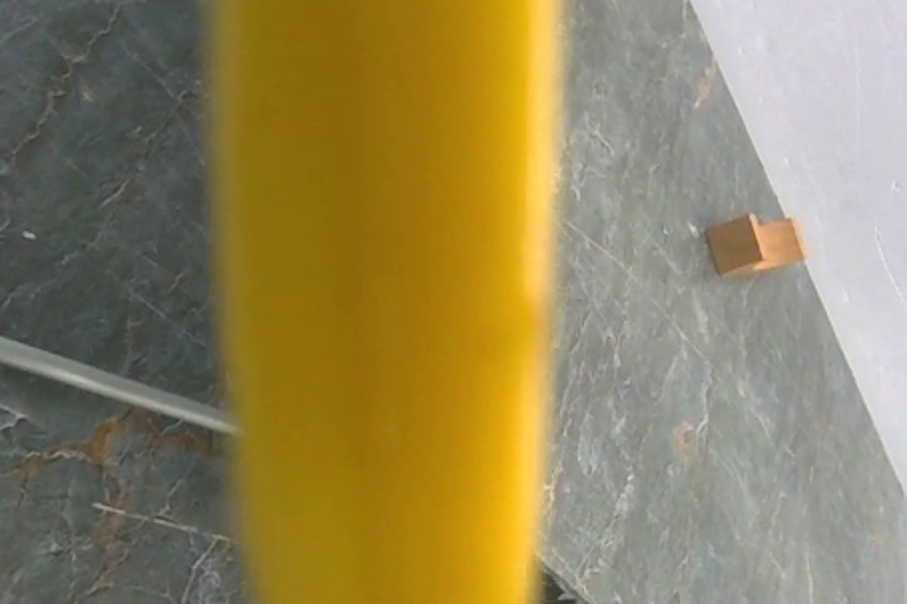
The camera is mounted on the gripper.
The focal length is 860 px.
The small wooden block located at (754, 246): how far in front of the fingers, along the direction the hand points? Approximately 25.8cm.
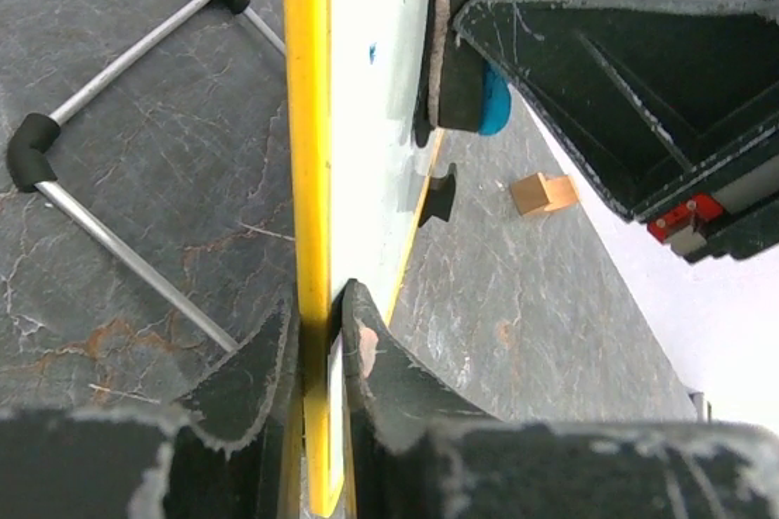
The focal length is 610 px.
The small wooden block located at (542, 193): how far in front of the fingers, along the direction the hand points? Approximately 22.3cm.
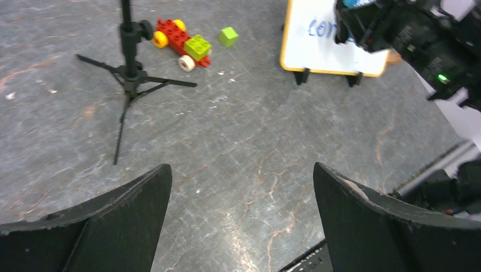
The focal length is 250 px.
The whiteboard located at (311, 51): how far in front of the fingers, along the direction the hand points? Approximately 37.9cm.
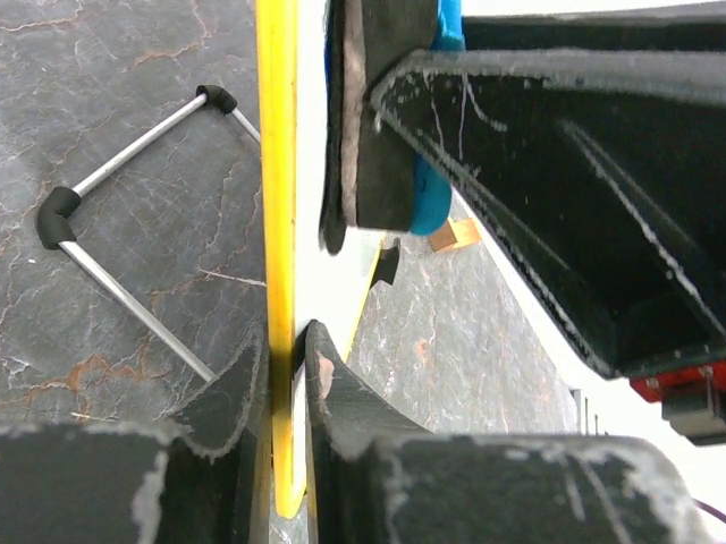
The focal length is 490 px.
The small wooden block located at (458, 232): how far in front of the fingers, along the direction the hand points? Approximately 24.2cm.
